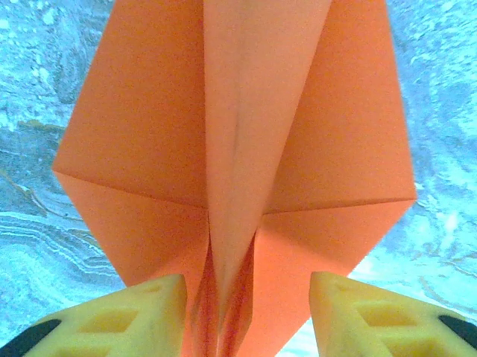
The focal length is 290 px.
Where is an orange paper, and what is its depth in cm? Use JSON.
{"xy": [232, 158], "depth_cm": 6.9}
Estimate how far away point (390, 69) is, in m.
0.087
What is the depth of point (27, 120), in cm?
10.4
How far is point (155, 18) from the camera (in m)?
0.082
